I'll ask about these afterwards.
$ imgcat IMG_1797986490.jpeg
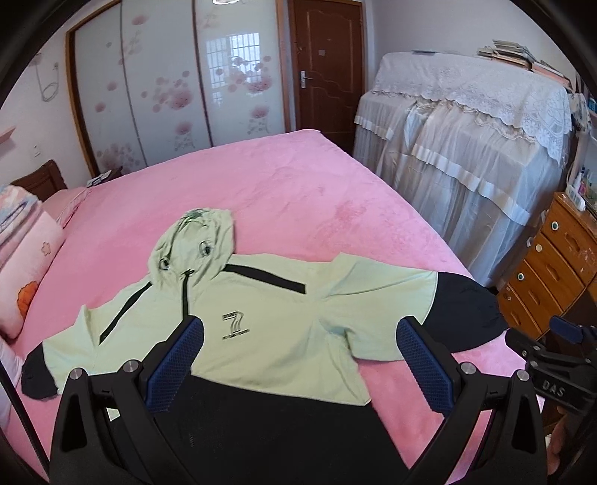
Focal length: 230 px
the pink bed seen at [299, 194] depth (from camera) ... 737 mm.
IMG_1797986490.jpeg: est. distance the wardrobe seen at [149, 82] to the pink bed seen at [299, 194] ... 1937 mm.
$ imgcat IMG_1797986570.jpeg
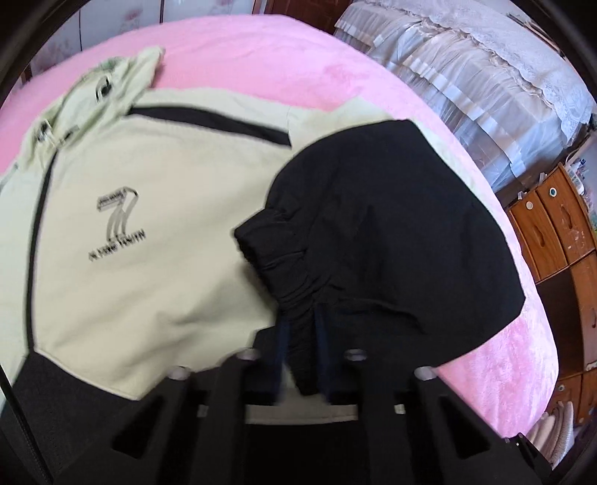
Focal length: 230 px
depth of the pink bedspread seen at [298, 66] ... 311 mm.
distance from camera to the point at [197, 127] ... 168 mm.
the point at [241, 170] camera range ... 158 mm.
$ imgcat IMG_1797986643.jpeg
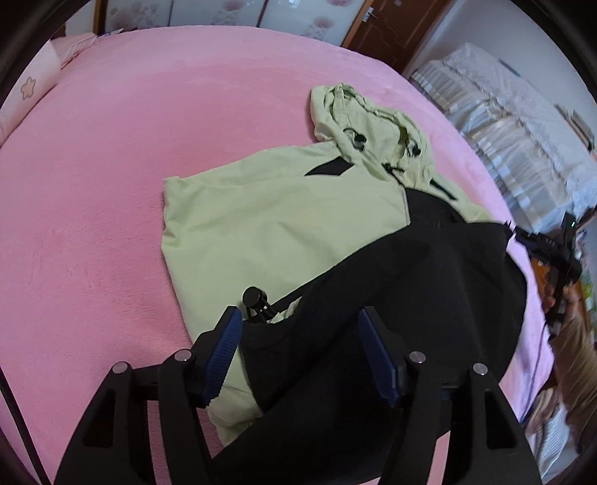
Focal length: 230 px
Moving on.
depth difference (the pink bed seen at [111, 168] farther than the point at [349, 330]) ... 48 mm.
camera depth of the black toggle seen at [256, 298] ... 160 mm.
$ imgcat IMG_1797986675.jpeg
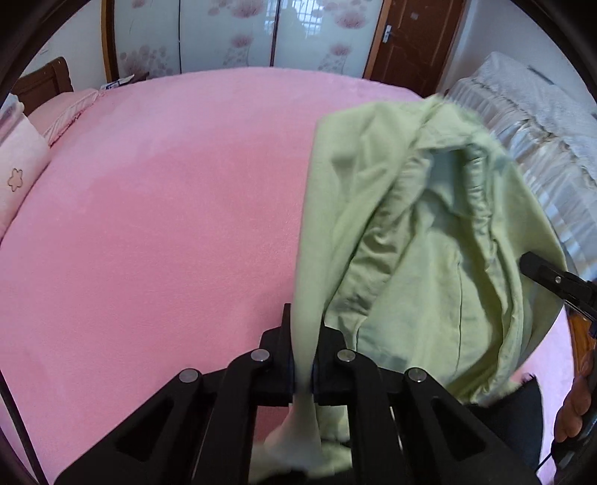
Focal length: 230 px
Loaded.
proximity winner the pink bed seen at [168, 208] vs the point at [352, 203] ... The point at [352, 203].
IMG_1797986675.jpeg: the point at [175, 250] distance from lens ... 243 mm.
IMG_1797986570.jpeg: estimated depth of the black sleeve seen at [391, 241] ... 138 mm.
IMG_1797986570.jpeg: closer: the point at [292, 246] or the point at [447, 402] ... The point at [447, 402].
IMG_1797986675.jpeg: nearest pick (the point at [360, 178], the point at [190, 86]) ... The point at [360, 178].
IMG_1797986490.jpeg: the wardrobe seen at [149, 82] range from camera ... 1288 mm.
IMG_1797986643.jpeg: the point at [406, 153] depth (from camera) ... 344 mm.
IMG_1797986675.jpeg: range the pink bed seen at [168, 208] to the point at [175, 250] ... 76 mm.
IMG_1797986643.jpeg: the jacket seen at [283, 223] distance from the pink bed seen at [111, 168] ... 224 mm.
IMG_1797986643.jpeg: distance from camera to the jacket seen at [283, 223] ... 214 mm.
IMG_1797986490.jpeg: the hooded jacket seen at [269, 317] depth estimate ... 406 mm.
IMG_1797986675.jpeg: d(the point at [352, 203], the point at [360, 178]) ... 19 mm.
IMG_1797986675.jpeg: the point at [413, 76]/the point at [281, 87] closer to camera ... The point at [281, 87].
